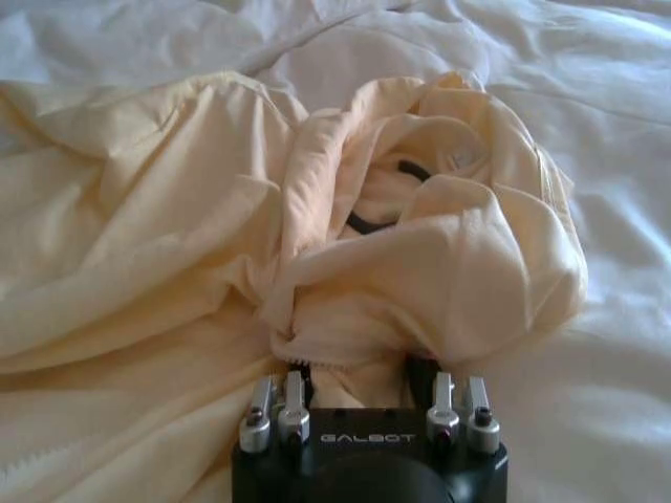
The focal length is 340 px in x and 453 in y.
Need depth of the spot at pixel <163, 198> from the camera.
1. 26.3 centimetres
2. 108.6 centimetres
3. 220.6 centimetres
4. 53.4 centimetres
1
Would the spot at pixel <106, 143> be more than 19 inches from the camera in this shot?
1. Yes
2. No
2
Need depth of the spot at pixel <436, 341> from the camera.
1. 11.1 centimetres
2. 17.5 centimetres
2
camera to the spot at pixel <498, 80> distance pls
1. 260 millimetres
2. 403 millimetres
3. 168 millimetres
2
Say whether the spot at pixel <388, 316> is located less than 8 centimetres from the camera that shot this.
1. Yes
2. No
2
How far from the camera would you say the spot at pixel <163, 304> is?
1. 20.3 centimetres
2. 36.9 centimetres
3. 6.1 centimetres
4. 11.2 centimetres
1
